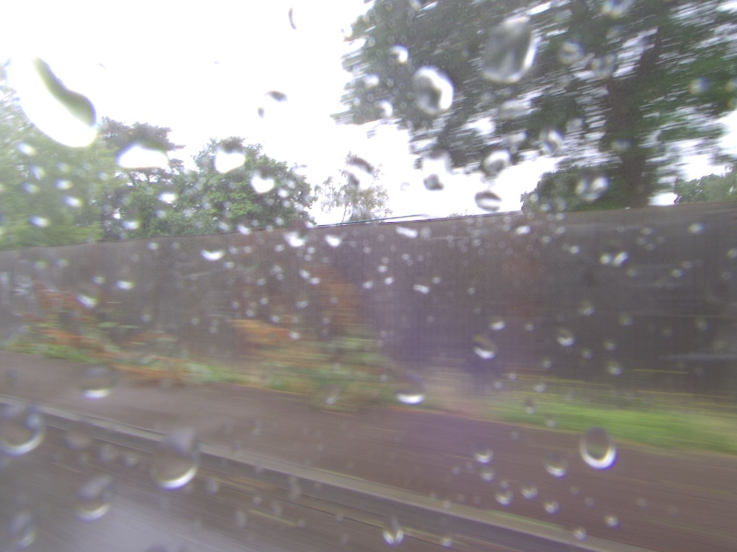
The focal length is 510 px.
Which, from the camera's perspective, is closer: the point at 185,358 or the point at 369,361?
the point at 369,361

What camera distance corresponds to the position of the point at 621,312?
15.6ft

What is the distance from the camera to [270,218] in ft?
201

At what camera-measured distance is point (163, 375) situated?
6.96 meters

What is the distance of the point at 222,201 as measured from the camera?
60257 mm

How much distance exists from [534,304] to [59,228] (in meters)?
18.2

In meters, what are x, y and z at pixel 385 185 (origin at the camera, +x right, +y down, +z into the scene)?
(2.57, -13.31, 78.46)

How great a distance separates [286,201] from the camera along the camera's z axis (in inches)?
2506

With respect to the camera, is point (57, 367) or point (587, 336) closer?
point (587, 336)

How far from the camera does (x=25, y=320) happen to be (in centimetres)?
1101

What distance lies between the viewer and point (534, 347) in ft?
17.2

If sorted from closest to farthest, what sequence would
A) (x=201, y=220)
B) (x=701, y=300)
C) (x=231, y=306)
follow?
(x=701, y=300)
(x=231, y=306)
(x=201, y=220)

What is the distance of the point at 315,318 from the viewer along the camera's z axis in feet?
22.5

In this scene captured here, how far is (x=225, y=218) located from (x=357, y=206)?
19.6 m

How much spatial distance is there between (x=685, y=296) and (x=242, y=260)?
5.65m

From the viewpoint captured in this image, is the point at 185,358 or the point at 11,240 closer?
the point at 185,358

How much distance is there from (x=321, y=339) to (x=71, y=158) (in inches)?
549

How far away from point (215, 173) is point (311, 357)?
61533 millimetres

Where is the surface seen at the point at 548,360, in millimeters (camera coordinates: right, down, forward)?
(1838, 832, 5156)

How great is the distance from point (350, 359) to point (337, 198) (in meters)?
70.4

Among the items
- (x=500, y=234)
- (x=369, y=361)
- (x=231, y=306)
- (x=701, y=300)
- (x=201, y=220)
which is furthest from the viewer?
(x=201, y=220)

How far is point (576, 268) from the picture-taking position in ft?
16.3

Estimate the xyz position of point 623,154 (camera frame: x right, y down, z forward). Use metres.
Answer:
(5.68, -2.59, 11.23)
